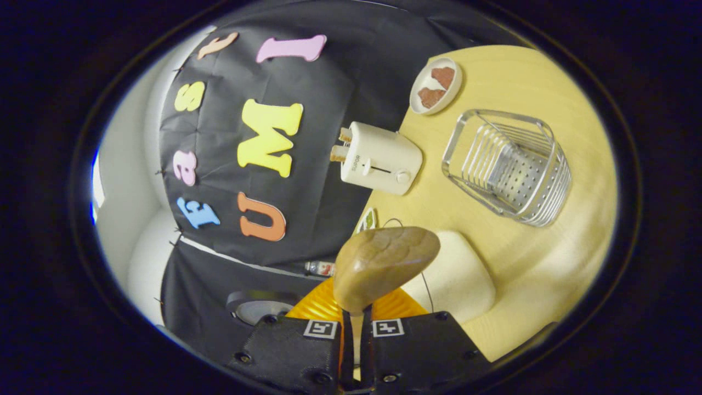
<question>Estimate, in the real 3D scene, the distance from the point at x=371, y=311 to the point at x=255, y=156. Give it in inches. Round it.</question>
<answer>32 in</answer>
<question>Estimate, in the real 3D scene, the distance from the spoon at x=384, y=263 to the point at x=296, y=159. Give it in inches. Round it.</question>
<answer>28 in</answer>
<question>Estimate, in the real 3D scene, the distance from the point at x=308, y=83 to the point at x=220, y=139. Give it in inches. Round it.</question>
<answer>21 in</answer>
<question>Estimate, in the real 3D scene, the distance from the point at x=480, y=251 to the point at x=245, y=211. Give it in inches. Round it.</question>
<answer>39 in</answer>
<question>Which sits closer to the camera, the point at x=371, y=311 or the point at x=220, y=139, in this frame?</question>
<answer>the point at x=371, y=311</answer>
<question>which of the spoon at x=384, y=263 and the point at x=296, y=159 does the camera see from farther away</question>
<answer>the point at x=296, y=159</answer>
